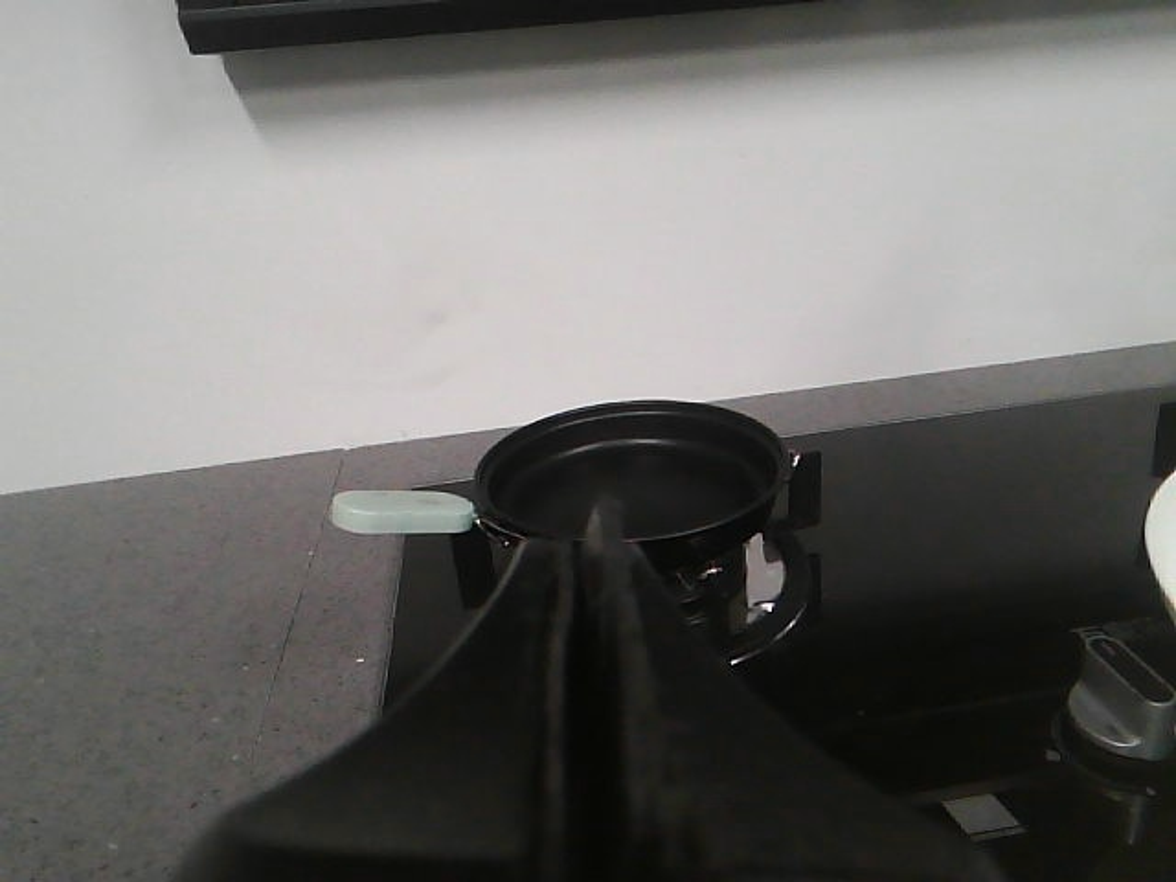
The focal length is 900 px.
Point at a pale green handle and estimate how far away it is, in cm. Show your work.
Location: (373, 513)
Edges: (329, 512), (473, 512)
Size in the image = 473 - 329 = 144 px
True size ≈ 6.3 cm
Depth = focal length * true size / size in the image = 900 * 6.3 / 144 = 39.4 cm
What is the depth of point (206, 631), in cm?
53.1
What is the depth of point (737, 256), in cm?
74.1
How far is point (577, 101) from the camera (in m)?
0.675
